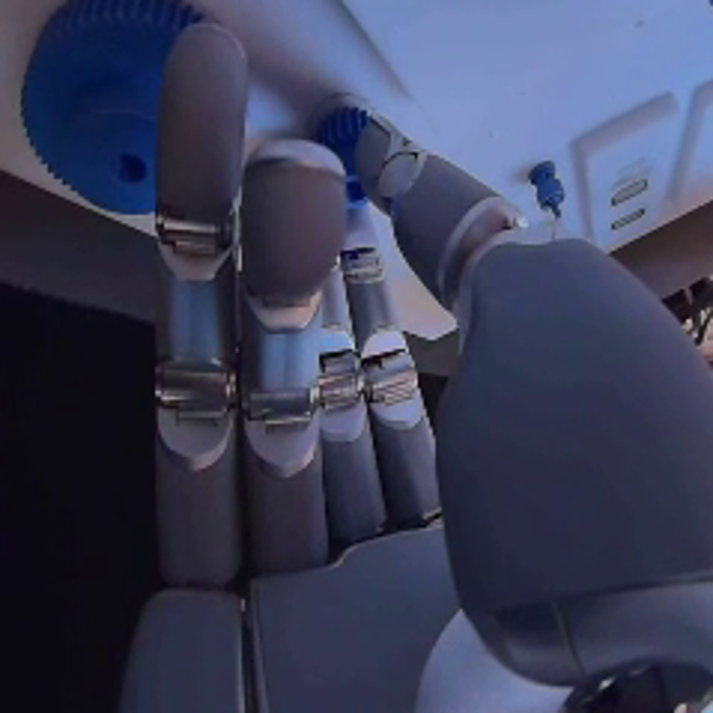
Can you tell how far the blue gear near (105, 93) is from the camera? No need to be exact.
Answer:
Approx. 8 cm
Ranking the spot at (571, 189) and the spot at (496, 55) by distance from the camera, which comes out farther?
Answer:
The spot at (571, 189)
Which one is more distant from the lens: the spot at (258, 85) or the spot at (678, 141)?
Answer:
The spot at (678, 141)
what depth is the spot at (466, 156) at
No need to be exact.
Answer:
Approx. 15 cm
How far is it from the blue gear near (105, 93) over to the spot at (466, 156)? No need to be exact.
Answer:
Approx. 12 cm
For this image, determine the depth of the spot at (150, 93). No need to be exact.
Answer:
Approx. 8 cm
